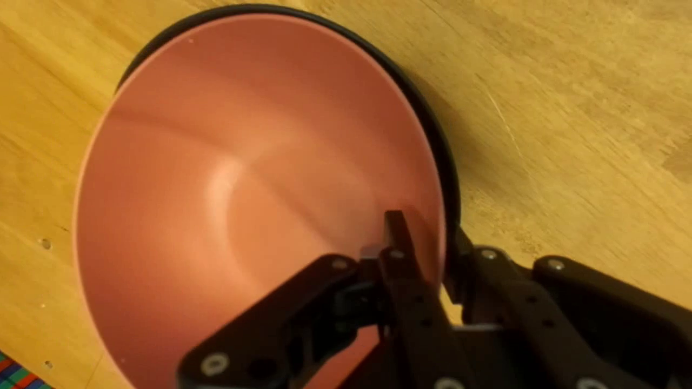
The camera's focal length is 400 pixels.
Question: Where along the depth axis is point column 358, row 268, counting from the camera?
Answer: 12.5 centimetres

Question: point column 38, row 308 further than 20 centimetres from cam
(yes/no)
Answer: Yes

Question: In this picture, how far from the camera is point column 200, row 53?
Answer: 17.5 centimetres

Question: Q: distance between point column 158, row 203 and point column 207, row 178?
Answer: 2.9 centimetres

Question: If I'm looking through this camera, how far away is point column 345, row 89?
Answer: 17.5 centimetres

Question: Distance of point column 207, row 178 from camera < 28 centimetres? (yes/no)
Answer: Yes

